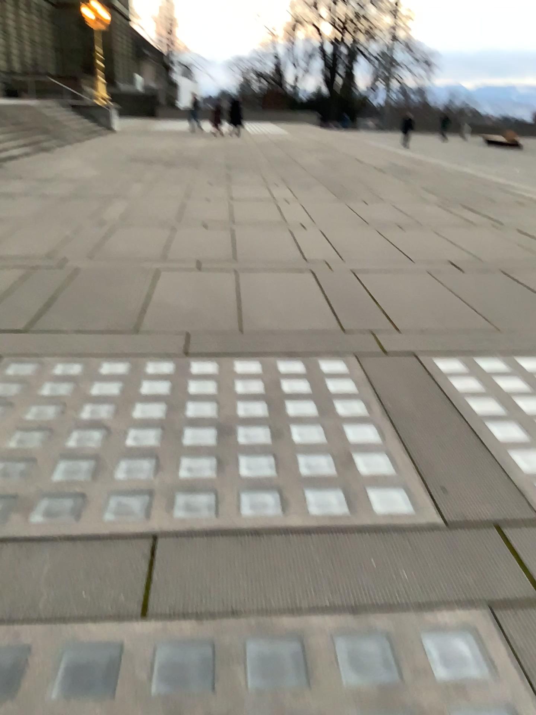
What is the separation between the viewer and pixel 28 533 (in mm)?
2184

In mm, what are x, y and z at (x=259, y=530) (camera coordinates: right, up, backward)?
(-27, -670, -2207)

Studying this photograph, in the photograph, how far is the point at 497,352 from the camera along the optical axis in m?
3.91

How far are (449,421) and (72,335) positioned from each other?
96.5 inches

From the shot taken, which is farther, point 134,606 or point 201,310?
point 201,310

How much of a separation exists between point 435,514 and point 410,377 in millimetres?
1287

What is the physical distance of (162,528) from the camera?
220 cm

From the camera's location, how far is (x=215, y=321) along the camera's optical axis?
14.1ft

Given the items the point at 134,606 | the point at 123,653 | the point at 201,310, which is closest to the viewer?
the point at 123,653

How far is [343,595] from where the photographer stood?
1.96 meters

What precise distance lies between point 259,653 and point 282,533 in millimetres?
513

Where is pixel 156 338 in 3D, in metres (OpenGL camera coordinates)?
(-0.74, 0.08, -3.96)

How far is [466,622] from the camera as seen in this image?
74.0 inches

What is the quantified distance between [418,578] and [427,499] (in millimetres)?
445

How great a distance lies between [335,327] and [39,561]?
2707 millimetres

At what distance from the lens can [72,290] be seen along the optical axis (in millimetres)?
4797

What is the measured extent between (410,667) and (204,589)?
0.68 m

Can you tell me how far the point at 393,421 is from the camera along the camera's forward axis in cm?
301

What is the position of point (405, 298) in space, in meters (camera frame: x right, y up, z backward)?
(1.11, 0.41, -4.81)

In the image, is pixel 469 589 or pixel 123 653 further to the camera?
pixel 469 589

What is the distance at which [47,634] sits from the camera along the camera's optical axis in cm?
177

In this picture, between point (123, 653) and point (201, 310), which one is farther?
point (201, 310)

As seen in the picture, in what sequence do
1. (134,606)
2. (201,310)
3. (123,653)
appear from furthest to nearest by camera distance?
(201,310) → (134,606) → (123,653)
